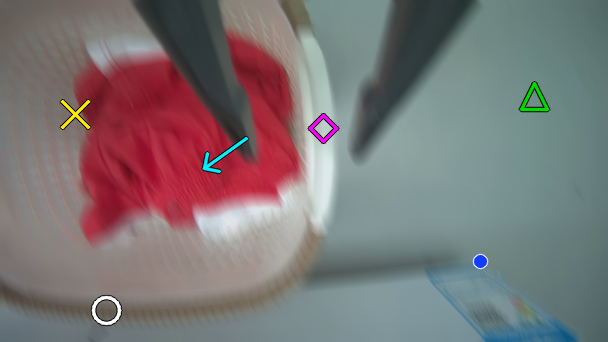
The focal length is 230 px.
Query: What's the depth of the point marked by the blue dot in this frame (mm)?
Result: 305 mm
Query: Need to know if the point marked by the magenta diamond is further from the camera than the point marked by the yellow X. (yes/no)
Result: no
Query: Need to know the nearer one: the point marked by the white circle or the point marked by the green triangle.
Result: the point marked by the white circle
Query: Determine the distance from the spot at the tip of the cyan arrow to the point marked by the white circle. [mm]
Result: 132 mm
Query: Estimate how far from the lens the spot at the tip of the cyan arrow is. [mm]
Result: 233 mm
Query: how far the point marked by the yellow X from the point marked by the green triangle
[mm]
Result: 557 mm
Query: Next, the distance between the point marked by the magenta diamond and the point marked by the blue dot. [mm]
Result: 336 mm
